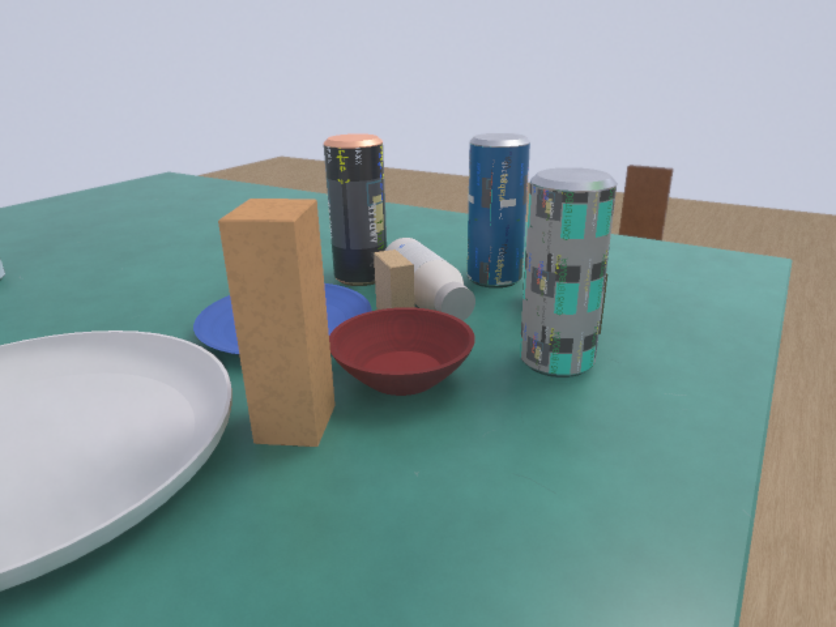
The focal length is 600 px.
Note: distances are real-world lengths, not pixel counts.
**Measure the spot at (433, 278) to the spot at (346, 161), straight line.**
5 inches

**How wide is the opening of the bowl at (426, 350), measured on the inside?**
4 inches

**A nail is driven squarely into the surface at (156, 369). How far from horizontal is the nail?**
66 degrees

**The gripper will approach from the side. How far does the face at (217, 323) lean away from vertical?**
69 degrees

